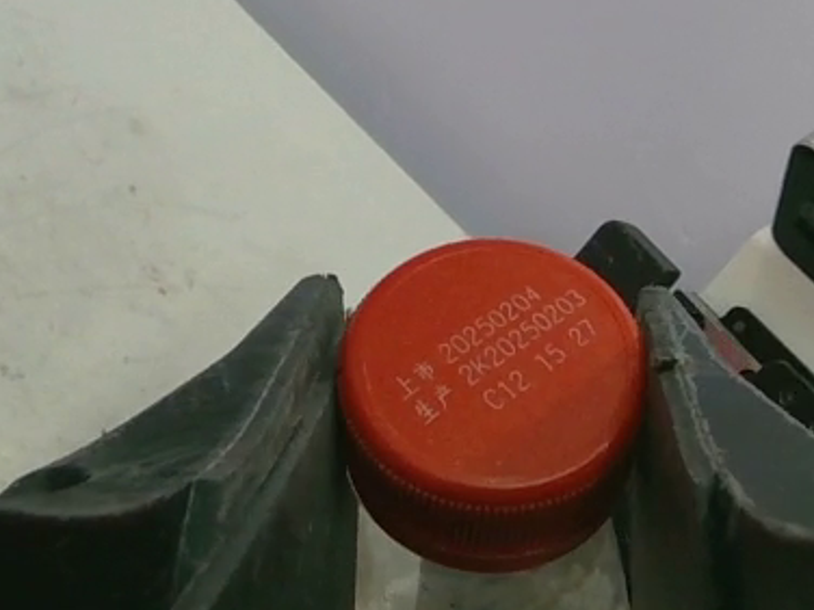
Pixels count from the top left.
<question>Does the red cap at pixel [488, 351] measure less than 6.8 centimetres from side to side?
1) No
2) Yes</question>
<answer>2)</answer>
<question>What's the z-distance of the red cap at pixel [488, 351] from the camera?
1) 6 centimetres
2) 36 centimetres
3) 11 centimetres
4) 20 centimetres</question>
<answer>3)</answer>
